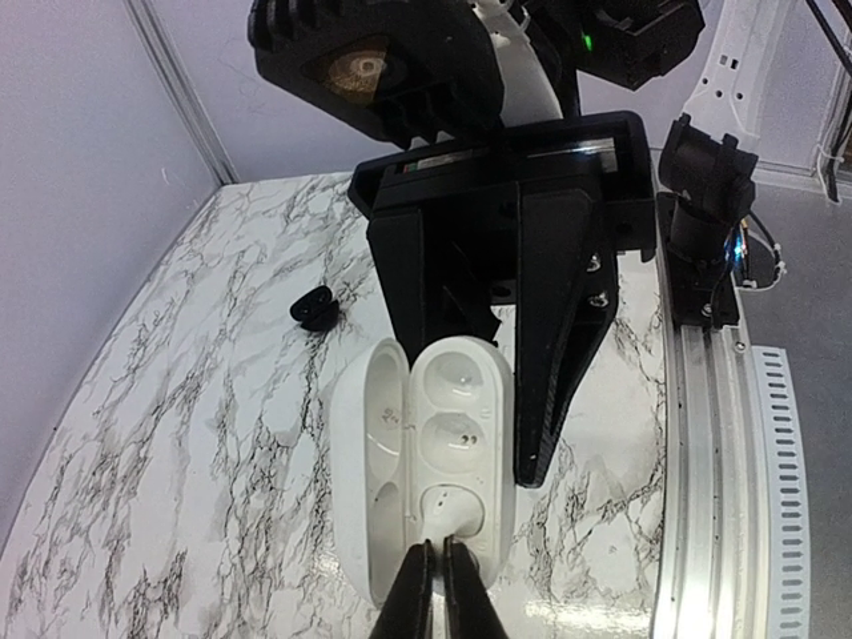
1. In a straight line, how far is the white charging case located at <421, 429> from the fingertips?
0.032 m
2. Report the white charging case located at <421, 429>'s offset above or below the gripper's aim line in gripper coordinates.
up 0.021 m
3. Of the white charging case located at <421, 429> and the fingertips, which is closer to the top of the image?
the white charging case located at <421, 429>
